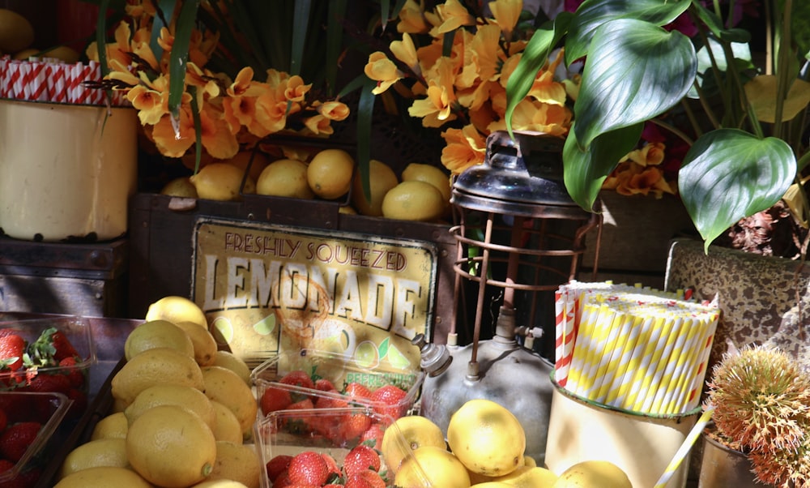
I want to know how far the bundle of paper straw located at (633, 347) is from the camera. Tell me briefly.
34 inches, roughly.
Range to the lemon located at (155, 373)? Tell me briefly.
Roughly 35 inches from the viewpoint.
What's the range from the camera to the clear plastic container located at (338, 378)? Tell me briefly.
Approximately 41 inches.
